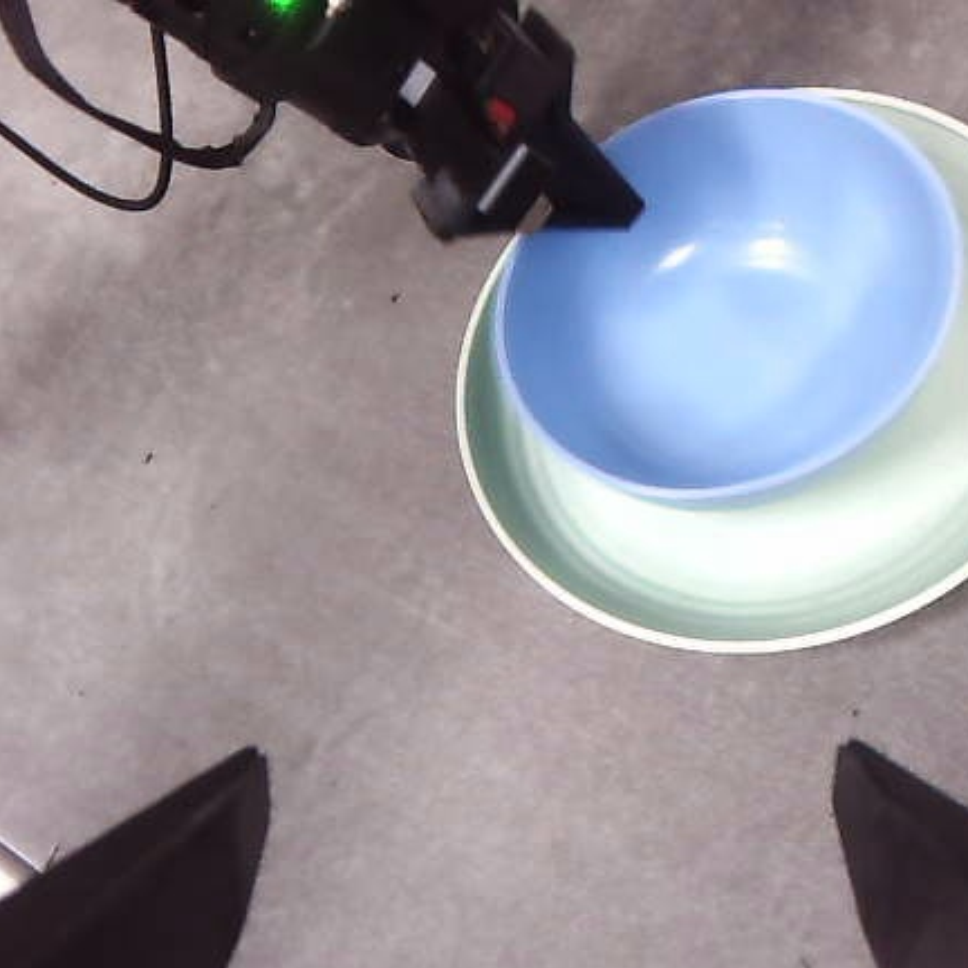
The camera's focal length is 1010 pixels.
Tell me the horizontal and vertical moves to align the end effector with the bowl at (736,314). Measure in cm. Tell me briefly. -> 6.5 centimeters right and 1.6 centimeters up.
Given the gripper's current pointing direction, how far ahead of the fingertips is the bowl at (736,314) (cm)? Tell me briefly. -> About 25.6 centimeters, forward only.
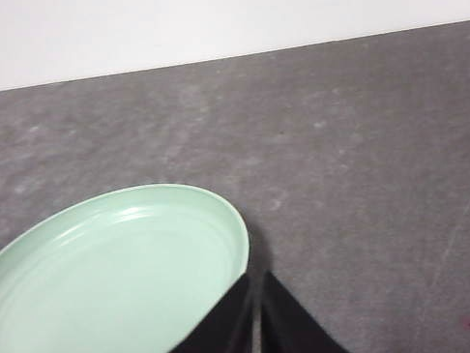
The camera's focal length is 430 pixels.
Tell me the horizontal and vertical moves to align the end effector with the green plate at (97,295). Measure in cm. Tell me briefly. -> 11.1 centimeters left and 11.3 centimeters down.
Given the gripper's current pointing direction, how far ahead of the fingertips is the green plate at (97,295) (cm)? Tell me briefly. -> About 15.4 centimeters, forward only.
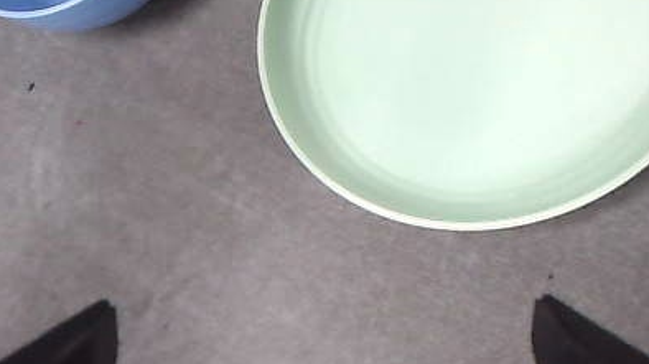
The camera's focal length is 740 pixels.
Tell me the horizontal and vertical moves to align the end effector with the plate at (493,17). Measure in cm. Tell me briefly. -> 7.7 centimeters right and 0.3 centimeters up.
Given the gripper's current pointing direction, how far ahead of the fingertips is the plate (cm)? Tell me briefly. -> About 23.6 centimeters, forward only.
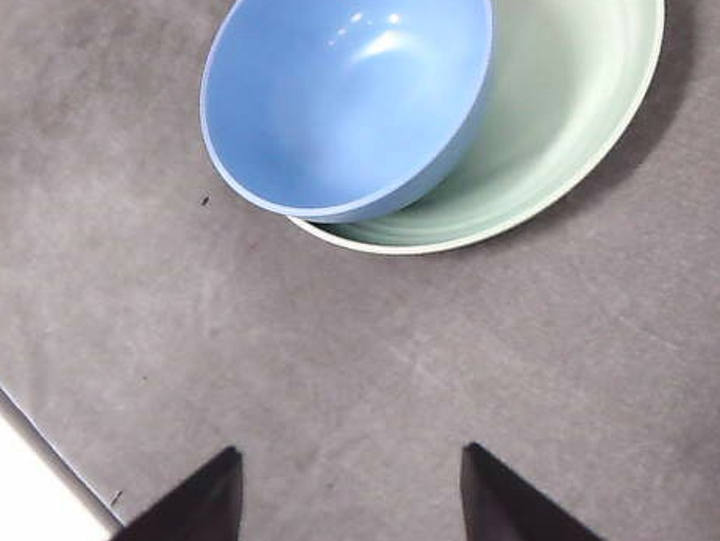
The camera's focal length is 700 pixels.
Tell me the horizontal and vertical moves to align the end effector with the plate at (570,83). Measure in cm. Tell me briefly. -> 9.6 centimeters right and 4.9 centimeters up.
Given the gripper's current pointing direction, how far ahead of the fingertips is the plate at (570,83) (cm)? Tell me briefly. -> About 21.5 centimeters, forward only.
